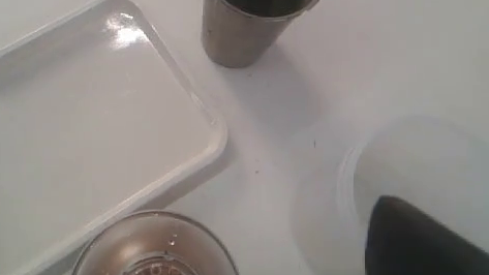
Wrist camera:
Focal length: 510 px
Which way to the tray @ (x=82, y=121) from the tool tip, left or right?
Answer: Left
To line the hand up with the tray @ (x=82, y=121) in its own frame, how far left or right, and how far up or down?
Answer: 0.075 m to the left, then 0.087 m down
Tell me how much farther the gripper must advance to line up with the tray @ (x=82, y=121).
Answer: Roughly 0.301 m
